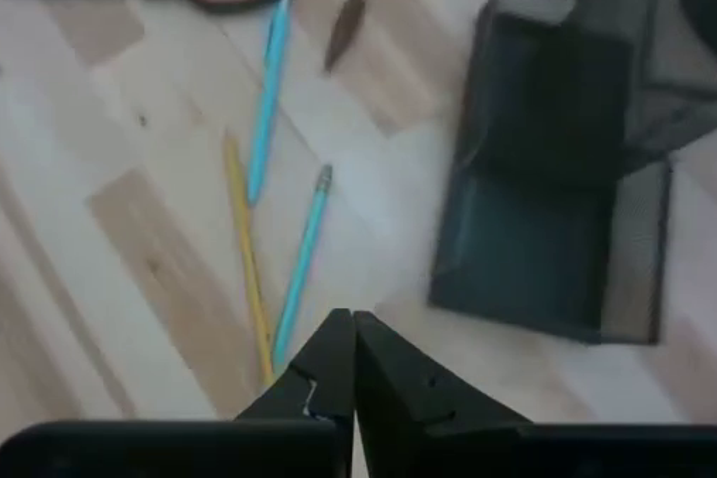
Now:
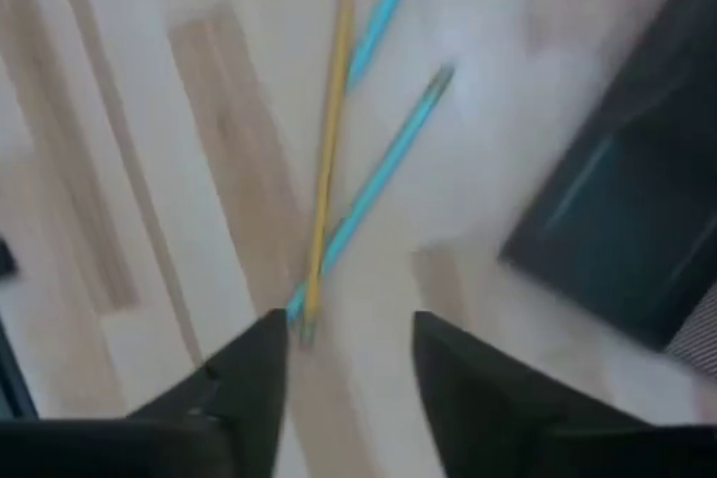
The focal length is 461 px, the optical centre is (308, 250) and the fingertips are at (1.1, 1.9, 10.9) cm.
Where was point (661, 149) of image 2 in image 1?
[514, 174]
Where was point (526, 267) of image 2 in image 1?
[454, 305]
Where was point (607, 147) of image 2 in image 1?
[473, 185]
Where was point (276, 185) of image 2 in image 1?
[216, 308]
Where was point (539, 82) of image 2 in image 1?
[401, 159]
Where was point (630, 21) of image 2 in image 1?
[448, 95]
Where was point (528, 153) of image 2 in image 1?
[415, 212]
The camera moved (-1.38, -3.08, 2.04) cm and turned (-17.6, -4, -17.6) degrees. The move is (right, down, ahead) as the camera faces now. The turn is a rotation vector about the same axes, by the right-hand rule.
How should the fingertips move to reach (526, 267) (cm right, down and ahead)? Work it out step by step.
Same point in image 1: (454, 305)
Lens distortion: small
With the camera's turn undone = (454, 305) rotated by (17.6, 4, 17.6) degrees = (487, 212)
Parallax in y = 212 - 267 = -55 px
Pixels from centre = 212 - 250 = -38 px
Depth = (focal length × move down - pixels from centre × move ahead) / parallax = (461 × (-3.08) - (-38) × 2.04) / (-55) = (-1419.88 - (-77.52)) / (-55) = -1342.36 / (-55) = 24.4 cm
Right of the camera ≈ 11.7 cm
Down from the camera ≈ 1.0 cm
Offset = (right, down, depth) - fingertips = (11.7, 1.0, 24.4) - (1.1, 1.9, 10.9) = (10.6, -0.9, 13.5) cm
Between the fingers? no
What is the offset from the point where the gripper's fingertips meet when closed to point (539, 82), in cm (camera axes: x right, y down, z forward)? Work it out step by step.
Same point in image 1: (401, 159)
Lens distortion: small
With the camera's turn undone = (401, 159) rotated by (17.6, 4, 17.6) degrees = (497, 40)
Parallax in x = 497 - 539 = -42 px
Pixels from centre = 497 - 308 = 189 px
Depth = (focal length × move right - pixels from centre × move ahead) / parallax = (461 × (-1.38) - 189 × 2.04) / (-42) = (-636.18 - 385.56) / (-42) = -1021.74 / (-42) = 24.3 cm
Right of the camera = (x - centre x) × depth / focal length = (539 - 308) × 24.3 / 461 = 12.2 cm
Down from the camera = (y - centre y) × depth / focal length = (82 - 250) × 24.3 / 461 = -8.9 cm
Offset = (right, down, depth) - fingertips = (12.2, -8.9, 24.3) - (1.1, 1.9, 10.9) = (11.1, -10.8, 13.4) cm
Between the fingers? no
